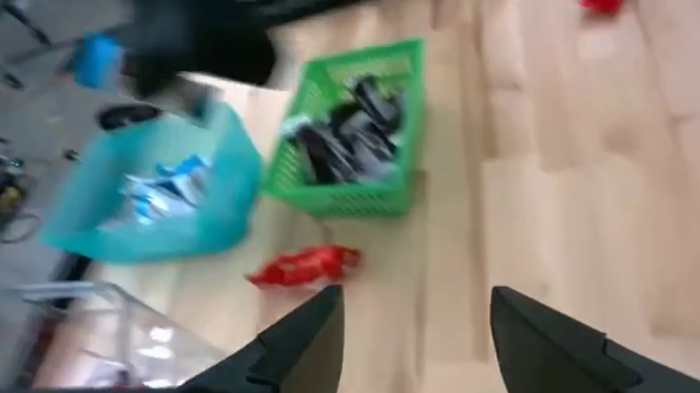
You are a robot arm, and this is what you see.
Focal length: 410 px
Check whether the green basket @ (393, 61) sits less than 20 cm away from the jaw tips. Return a boolean. False
